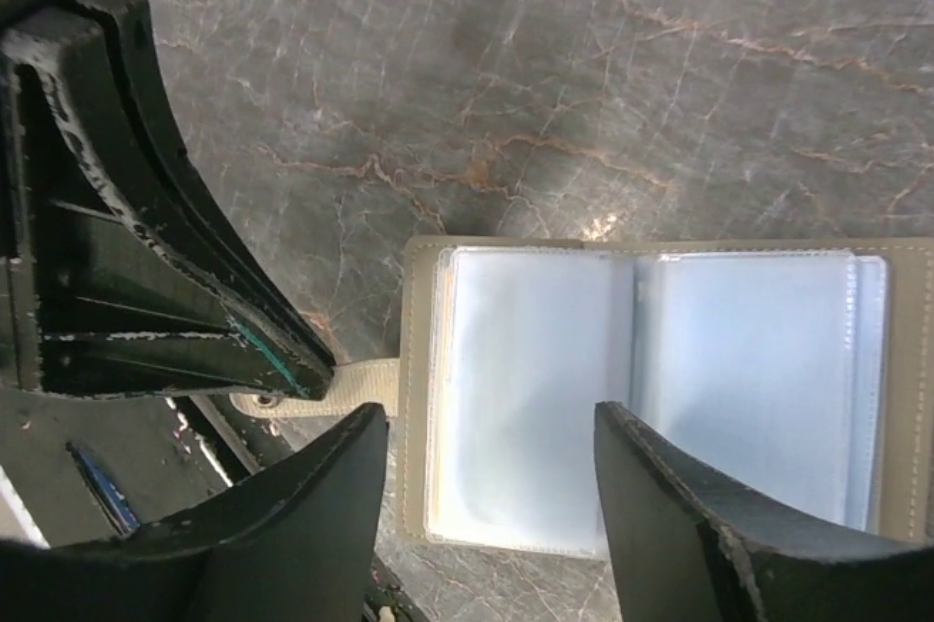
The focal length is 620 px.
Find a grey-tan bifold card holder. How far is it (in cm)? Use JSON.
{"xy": [761, 342], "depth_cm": 16.8}
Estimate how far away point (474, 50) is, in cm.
22.2
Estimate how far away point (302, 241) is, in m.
0.253
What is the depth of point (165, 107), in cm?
16.1
